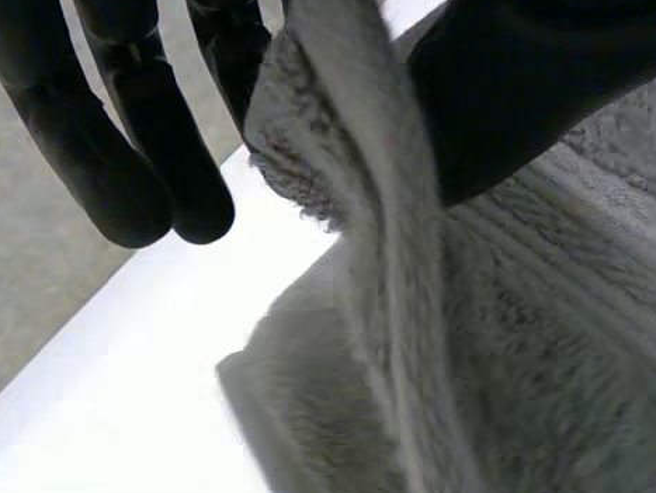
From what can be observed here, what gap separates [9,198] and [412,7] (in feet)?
1.425

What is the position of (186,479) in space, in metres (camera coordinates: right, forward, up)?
(-0.063, 0.240, -0.104)

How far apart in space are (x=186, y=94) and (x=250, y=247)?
27.2cm

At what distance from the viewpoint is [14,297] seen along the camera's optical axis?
52.6cm

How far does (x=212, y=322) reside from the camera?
0.332 m

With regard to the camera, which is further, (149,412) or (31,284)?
(31,284)

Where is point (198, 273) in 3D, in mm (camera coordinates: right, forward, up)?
(-96, 405, -20)

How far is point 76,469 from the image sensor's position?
309mm

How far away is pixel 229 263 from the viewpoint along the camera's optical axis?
38.0 centimetres

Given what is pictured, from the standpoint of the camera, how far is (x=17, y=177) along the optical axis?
0.509 meters

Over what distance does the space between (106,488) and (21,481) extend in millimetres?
116

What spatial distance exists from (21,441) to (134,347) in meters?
0.119

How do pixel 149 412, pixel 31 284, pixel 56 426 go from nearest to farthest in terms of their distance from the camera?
1. pixel 149 412
2. pixel 56 426
3. pixel 31 284

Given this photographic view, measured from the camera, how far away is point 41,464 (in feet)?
1.128

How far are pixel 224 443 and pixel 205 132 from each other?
41.4 centimetres

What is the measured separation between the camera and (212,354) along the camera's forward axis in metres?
0.304

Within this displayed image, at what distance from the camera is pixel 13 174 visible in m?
0.507

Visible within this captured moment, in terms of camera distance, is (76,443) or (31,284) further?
(31,284)

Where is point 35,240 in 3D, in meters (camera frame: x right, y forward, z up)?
(-0.290, 0.527, 0.006)

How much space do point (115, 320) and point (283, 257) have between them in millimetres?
197

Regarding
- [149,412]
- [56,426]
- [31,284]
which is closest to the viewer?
[149,412]

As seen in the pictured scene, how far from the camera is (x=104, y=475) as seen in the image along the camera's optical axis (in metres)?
0.284

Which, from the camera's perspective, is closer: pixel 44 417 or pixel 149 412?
pixel 149 412
